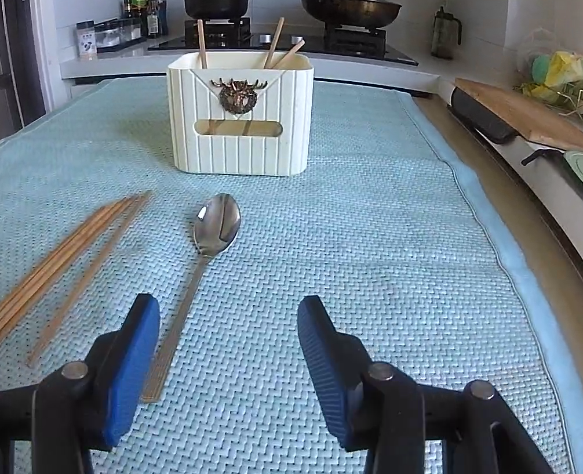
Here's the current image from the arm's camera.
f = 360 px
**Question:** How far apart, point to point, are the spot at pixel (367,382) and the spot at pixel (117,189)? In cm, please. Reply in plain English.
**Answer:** Straight-line distance, the spot at pixel (367,382) to the spot at pixel (117,189): 37.1 centimeters.

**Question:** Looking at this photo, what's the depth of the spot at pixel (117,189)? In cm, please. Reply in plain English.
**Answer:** The scene depth at the spot at pixel (117,189) is 36.6 centimeters.

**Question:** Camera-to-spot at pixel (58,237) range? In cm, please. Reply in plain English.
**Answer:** In this image, the depth of the spot at pixel (58,237) is roughly 28.8 centimeters.

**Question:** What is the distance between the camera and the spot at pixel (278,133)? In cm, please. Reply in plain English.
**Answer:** The distance between the lens and the spot at pixel (278,133) is 37.7 centimeters.

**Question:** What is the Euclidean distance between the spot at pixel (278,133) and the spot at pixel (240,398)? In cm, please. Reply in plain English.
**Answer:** From the spot at pixel (278,133) to the spot at pixel (240,398) it is 27.7 centimeters.

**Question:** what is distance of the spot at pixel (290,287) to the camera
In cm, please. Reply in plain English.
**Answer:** The spot at pixel (290,287) is at a depth of 27.2 centimeters.

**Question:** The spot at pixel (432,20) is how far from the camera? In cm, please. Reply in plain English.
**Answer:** The distance between the lens and the spot at pixel (432,20) is 113.2 centimeters.

